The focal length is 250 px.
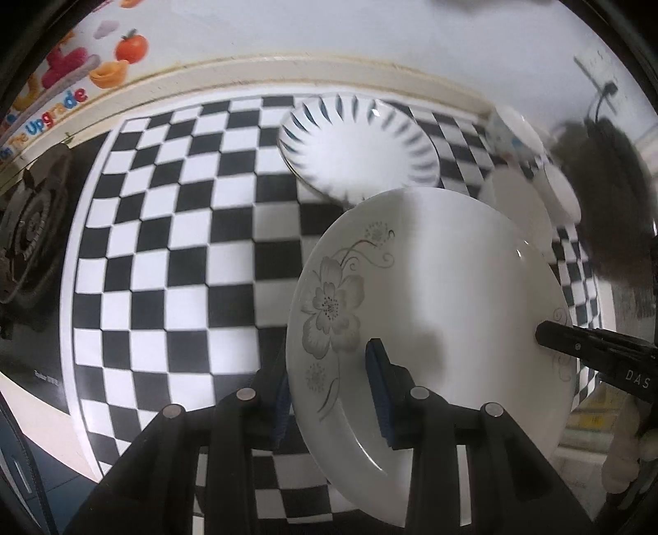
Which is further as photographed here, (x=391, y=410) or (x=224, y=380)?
(x=224, y=380)

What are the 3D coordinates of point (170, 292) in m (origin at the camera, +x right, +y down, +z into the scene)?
(-0.153, 0.014, 0.214)

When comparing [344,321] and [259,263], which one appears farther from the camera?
[259,263]

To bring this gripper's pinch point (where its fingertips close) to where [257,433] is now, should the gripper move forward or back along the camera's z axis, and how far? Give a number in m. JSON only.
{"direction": "back", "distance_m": 0.066}

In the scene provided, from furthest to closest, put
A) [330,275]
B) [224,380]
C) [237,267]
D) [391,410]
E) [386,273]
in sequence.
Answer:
[237,267], [224,380], [386,273], [330,275], [391,410]

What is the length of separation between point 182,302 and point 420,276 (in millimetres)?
207

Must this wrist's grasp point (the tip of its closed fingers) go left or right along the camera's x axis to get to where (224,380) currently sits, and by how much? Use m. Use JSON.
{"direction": "left", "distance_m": 0.093}

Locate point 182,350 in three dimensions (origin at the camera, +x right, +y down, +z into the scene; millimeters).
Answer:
(-135, 67, 202)

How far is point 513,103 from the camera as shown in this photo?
0.332 metres

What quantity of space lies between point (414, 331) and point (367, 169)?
0.207 meters

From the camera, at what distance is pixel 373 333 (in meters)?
0.138

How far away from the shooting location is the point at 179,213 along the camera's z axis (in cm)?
23.4

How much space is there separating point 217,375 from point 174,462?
17.2cm

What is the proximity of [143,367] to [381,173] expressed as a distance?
13.22 inches

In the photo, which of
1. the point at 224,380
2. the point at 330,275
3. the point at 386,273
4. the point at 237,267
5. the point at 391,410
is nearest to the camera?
the point at 391,410

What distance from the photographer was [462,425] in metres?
0.063

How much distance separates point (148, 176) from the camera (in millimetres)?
239

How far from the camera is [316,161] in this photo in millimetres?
272

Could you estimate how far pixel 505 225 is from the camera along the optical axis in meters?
0.155

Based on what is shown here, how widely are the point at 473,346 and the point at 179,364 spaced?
0.246 meters

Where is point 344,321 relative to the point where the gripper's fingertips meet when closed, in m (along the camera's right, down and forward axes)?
(0.009, -0.012, 0.000)

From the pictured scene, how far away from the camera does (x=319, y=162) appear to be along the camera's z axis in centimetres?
27.2

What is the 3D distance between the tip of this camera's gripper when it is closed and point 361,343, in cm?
1.8

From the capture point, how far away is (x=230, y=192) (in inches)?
9.76

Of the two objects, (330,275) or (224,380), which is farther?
(224,380)

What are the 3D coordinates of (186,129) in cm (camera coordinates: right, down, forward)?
(-19.1, -20.0, 26.2)

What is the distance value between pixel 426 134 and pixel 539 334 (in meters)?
0.298
